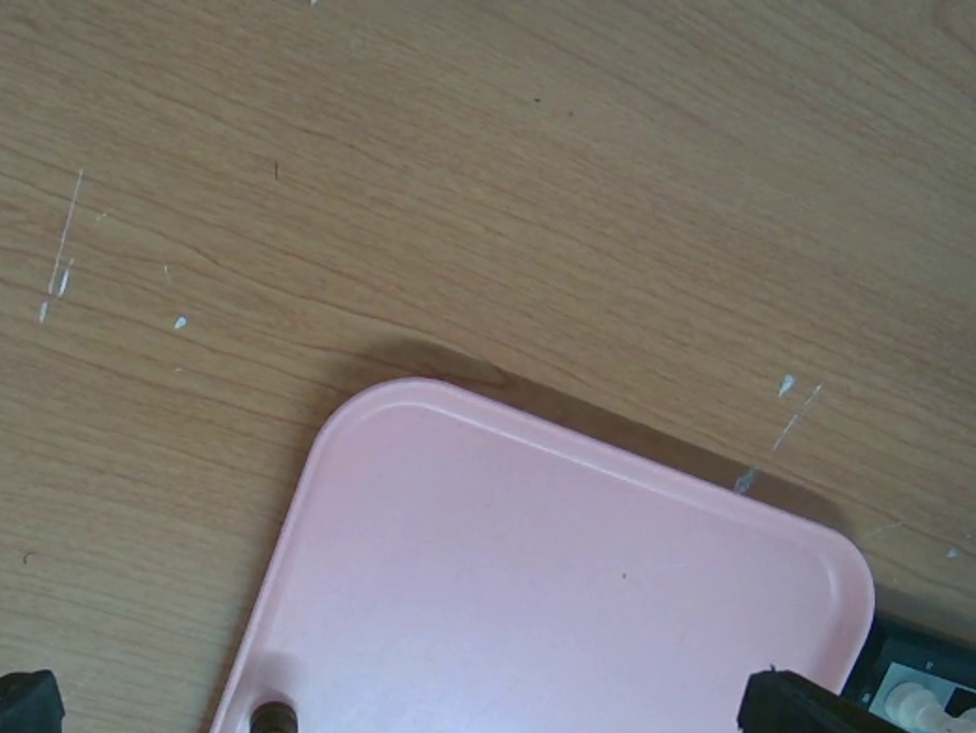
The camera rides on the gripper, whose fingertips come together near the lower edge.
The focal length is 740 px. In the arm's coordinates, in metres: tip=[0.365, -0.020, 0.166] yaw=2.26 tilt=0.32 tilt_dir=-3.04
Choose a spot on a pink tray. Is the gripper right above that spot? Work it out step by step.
Pink tray: at (512, 623)
Spot straight below the gripper: (318, 486)
Offset right in the image ≈ 0.068 m
Offset up in the image ≈ -0.052 m
Image right, in the arm's axes = (cos(yaw), sin(yaw)) = (cos(2.26), sin(2.26)) = (-0.636, 0.772)
Image up, in the arm's axes = (-sin(yaw), cos(yaw)) = (-0.772, -0.636)
Move = offset right × image right + offset up × image up = 0.068 × (-0.636, 0.772) + (-0.052) × (-0.772, -0.636) = (-0.003, 0.086) m
New position = tip + move = (0.365, -0.020) + (-0.003, 0.086) = (0.362, 0.066) m
Length of the move = √((-0.003)² + 0.086²) = 0.086 m
Lined up (within 0.02 m)? 0.086 ≥ 0.02, so no
